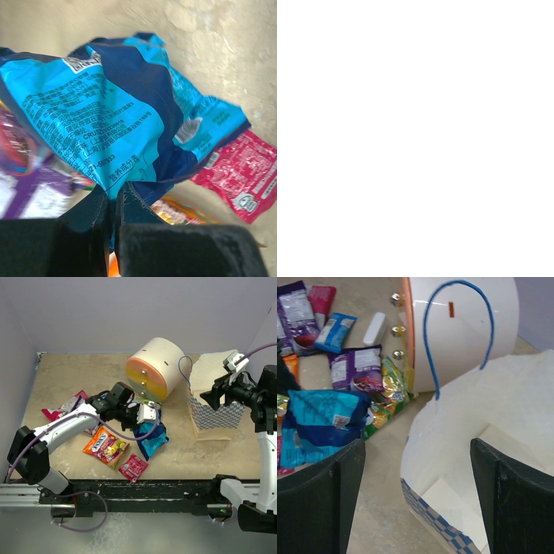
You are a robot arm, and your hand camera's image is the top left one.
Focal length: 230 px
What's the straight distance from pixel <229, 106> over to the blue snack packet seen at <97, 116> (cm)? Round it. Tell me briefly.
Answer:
About 13 cm, straight-line.
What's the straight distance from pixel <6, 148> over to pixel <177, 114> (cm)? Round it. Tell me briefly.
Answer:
About 18 cm, straight-line.
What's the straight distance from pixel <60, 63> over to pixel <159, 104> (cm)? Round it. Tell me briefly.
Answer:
About 6 cm, straight-line.
